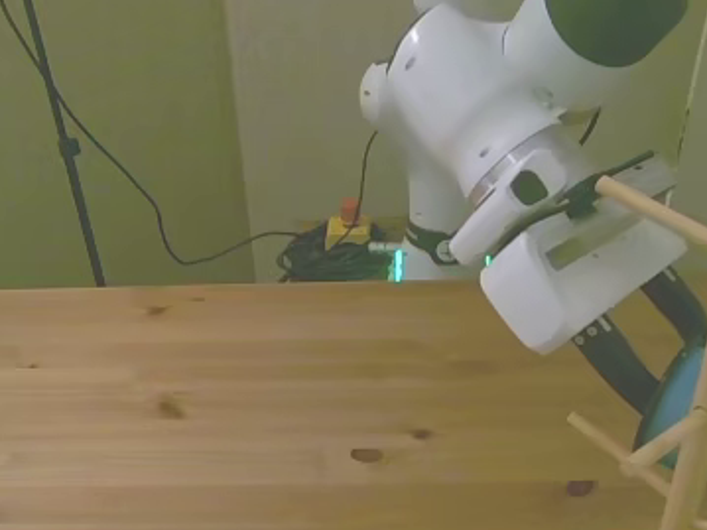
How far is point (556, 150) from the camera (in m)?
0.53
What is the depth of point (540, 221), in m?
0.51
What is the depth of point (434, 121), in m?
0.55
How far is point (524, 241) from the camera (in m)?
0.49
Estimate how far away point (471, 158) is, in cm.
54.8
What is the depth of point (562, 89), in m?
0.56
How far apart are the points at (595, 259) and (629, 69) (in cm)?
13.9
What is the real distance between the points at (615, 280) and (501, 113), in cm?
14.0
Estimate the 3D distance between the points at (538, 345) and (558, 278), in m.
0.05
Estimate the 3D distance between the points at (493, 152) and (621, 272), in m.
0.12
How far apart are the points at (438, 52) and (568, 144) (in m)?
0.11
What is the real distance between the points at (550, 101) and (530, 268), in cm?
16.5
